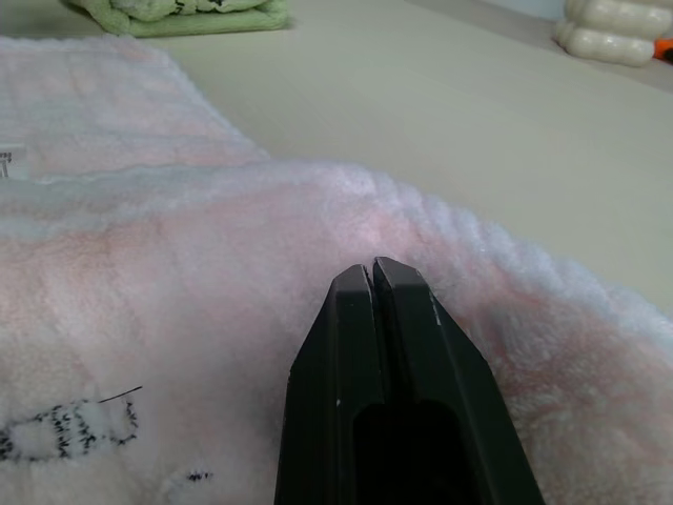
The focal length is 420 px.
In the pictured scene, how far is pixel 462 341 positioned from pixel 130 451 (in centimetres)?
6.1

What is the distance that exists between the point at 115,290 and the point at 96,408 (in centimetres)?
2.5

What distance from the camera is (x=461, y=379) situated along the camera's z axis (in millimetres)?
62

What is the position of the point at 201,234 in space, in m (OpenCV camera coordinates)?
(-0.032, -0.004, 0.103)

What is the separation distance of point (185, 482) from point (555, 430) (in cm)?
6.4

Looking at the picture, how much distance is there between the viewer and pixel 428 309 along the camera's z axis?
0.070m

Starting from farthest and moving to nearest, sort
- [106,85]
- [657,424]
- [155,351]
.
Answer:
[106,85], [155,351], [657,424]

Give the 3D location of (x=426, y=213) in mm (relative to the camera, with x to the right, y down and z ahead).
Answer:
(26, -10, 112)

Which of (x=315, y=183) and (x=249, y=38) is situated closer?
(x=315, y=183)

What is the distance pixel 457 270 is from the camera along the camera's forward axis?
0.099 meters

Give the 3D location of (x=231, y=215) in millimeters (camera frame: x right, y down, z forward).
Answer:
(-26, -9, 108)

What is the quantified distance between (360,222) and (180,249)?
0.046 meters

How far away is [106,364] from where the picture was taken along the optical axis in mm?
82

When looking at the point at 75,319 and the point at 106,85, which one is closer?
the point at 75,319

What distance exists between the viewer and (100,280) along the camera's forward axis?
0.091 metres

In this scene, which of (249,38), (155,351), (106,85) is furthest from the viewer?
(249,38)

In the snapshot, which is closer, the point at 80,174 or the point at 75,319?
the point at 75,319

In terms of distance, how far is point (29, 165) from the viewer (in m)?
0.129

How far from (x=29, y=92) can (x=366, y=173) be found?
0.506 feet

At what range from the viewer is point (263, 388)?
8.3 cm

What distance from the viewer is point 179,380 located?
0.082m

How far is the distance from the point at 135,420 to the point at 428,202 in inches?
3.43

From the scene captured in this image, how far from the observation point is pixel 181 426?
77 millimetres
